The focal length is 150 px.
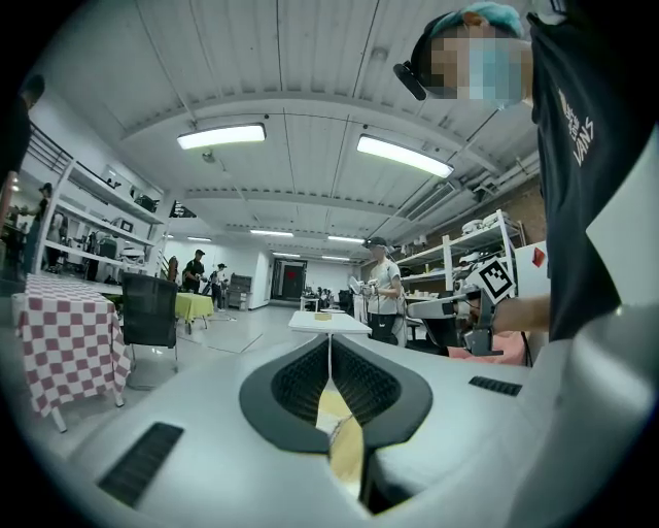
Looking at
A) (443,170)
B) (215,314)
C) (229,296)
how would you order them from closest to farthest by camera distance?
(443,170)
(215,314)
(229,296)

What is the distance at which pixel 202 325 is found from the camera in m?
2.66

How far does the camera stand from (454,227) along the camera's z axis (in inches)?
105.44

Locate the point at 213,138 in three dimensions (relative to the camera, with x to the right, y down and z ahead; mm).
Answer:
(-1335, -1388, 1254)

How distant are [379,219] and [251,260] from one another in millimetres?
4246

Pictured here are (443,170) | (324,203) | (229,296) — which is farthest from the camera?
(229,296)

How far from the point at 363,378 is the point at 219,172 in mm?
3499

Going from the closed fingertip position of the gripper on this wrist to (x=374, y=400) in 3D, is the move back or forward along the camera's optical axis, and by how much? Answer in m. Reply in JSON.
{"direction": "back", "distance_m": 0.045}

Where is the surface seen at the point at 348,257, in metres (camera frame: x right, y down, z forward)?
(0.592, -0.086, 5.047)

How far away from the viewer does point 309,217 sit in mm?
3962

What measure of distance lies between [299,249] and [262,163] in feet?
10.20

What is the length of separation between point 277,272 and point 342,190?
3.73 m

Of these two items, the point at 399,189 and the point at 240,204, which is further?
the point at 240,204

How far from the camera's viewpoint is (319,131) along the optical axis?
1.64 meters

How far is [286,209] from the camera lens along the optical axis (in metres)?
3.64

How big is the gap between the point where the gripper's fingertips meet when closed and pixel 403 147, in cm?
190.4

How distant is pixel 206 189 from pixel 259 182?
1.43 metres

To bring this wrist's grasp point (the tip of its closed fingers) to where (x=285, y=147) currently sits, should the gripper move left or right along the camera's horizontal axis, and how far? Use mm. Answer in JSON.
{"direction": "left", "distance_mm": 648}

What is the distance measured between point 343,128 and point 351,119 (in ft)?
0.55

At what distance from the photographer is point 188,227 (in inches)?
176.13

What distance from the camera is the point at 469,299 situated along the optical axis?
0.641 ft

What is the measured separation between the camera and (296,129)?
160.7 centimetres

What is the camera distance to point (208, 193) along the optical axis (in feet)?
9.23

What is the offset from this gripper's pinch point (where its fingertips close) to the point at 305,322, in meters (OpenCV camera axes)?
(-0.212, 0.455, 1.098)

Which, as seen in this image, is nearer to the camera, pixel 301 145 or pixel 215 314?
pixel 301 145

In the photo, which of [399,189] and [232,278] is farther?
[232,278]

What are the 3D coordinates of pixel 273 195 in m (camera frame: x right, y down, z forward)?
(-1.174, -1.329, 2.970)
